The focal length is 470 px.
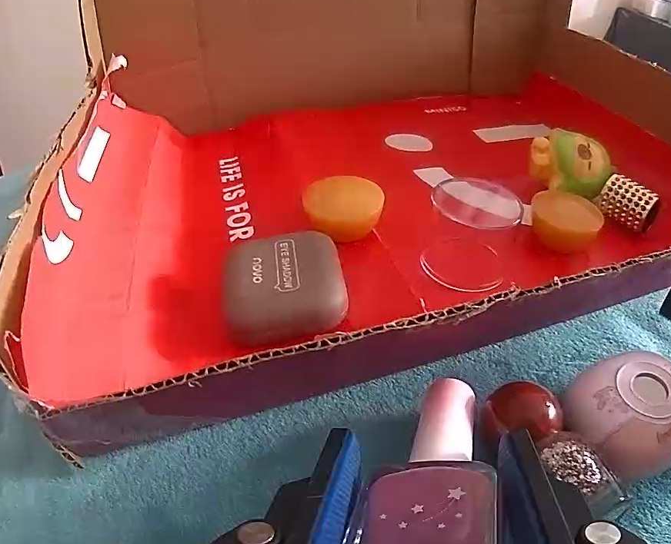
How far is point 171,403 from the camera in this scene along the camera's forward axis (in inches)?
5.11

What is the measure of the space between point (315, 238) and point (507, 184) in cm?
13.2

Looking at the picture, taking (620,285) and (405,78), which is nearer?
(620,285)

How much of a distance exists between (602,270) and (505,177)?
0.142 metres

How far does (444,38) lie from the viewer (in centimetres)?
34.2

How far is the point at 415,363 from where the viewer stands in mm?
163

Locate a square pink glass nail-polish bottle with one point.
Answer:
(431, 532)

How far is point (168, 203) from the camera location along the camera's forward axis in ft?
0.828

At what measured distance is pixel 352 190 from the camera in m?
0.222

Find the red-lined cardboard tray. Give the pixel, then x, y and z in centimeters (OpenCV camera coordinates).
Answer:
(354, 363), at (0.6, 2.8, 14.4)

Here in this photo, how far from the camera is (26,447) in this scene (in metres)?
0.150

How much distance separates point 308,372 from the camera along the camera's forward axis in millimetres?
140

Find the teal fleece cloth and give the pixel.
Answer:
[8,485]

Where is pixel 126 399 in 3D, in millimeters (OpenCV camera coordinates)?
(-59, 33, 120)

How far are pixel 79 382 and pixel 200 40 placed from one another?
25.4 centimetres

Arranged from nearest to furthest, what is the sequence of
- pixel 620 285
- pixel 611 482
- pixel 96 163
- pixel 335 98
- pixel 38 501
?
pixel 611 482
pixel 38 501
pixel 620 285
pixel 96 163
pixel 335 98

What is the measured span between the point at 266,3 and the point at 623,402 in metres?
0.321

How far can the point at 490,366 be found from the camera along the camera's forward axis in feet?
0.545

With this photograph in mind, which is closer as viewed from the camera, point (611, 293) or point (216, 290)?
point (611, 293)

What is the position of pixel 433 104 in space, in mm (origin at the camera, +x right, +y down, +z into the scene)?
(75, -138, 363)
